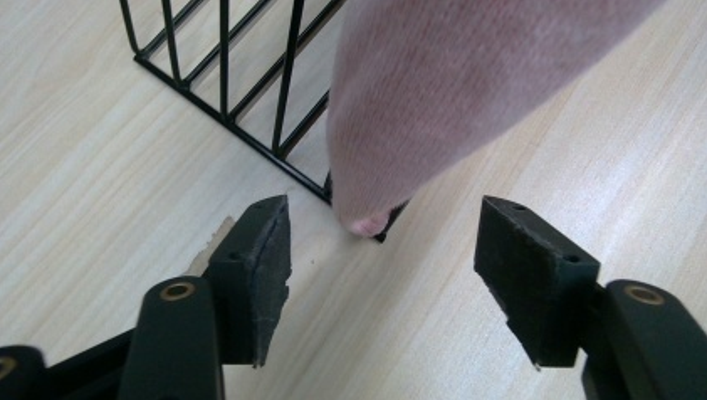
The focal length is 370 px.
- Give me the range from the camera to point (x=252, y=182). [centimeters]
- around 18.2 centimeters
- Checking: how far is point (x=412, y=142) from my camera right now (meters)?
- around 0.080 meters
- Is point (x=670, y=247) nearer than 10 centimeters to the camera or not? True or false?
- false
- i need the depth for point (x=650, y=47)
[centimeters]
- around 19.6 centimeters
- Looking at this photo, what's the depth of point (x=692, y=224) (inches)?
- around 6.9 inches
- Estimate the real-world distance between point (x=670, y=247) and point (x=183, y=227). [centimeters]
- around 23.5 centimeters
